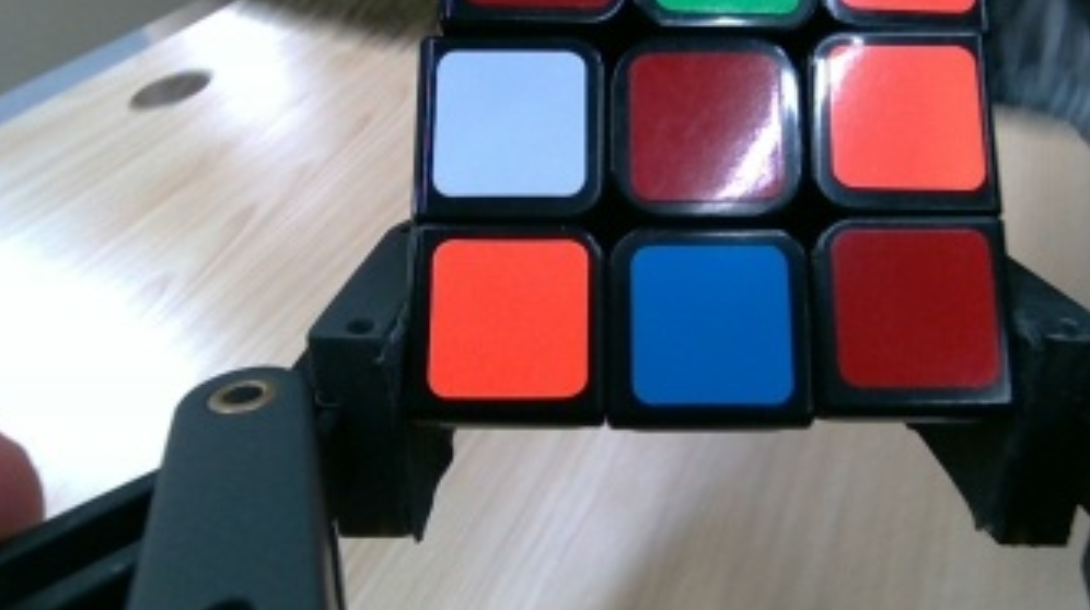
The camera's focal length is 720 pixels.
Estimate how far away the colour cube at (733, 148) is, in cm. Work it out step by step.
Real size ≈ 6.4 cm
Edges: (417, 141), (991, 154)
Size in the image = √((991 − 417)² + (154 − 141)²) = 574 px
Distance from the camera = focal length × real size / size in the image = 720 × 6.4 / 574 = 8.0 cm
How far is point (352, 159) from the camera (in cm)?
34.8
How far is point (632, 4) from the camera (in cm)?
8.2
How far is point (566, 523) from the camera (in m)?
0.19
